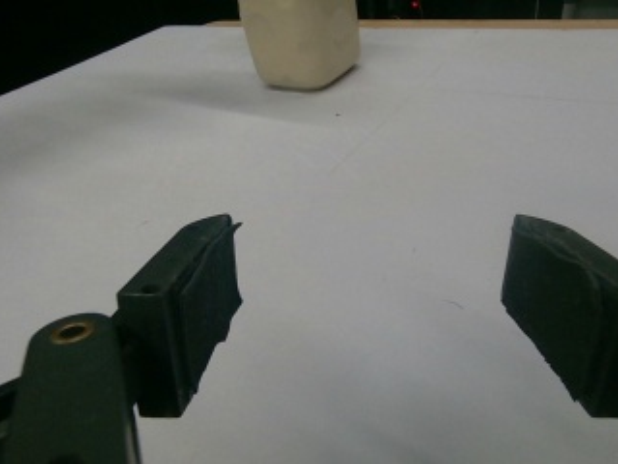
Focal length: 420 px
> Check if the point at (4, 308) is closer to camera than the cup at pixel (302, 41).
yes
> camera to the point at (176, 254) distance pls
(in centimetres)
Somewhere near 8.2 cm.
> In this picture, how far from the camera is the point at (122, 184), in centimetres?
Maybe 30.3 cm.
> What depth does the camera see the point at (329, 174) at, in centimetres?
Depth: 26.0 cm.
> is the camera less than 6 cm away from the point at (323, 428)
no
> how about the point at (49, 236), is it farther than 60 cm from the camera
no
